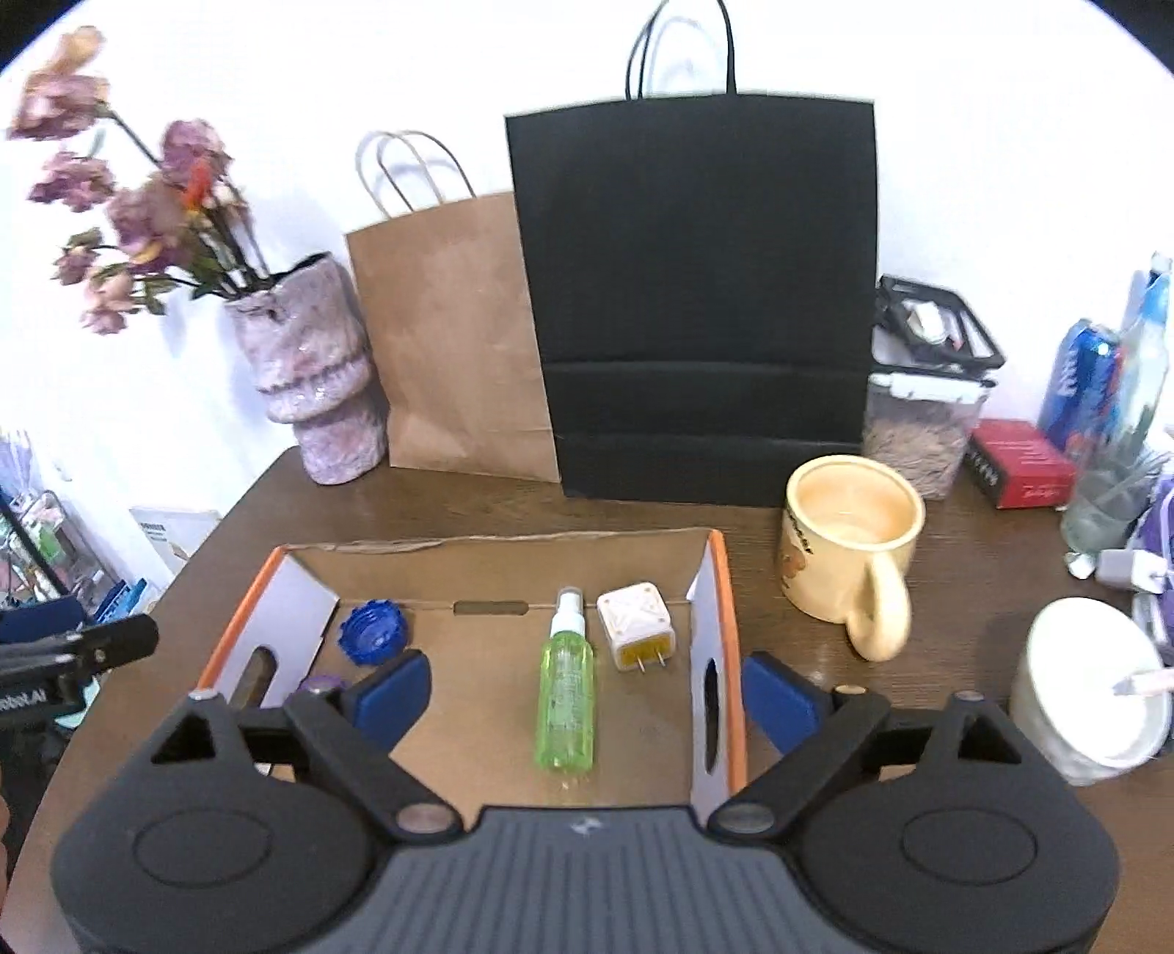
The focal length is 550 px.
For a person standing opposite the camera and facing it, which side of the yellow mug is the translucent green bottle seen at (564, 743) on from their point of view, right or left?
right
If the yellow mug and the translucent green bottle seen at (564, 743) traded places in a tray, with the translucent green bottle seen at (564, 743) moving to where the yellow mug is, which way in the image would the translucent green bottle seen at (564, 743) move, right or left?
right
Suppose the picture is drawn on a screen starting at its top row. Which shows up first, the yellow mug or the translucent green bottle seen at (564, 743)?
the yellow mug
Which of the yellow mug or the translucent green bottle seen at (564, 743) has the larger y coordinate if y increases downward in the image?
the translucent green bottle
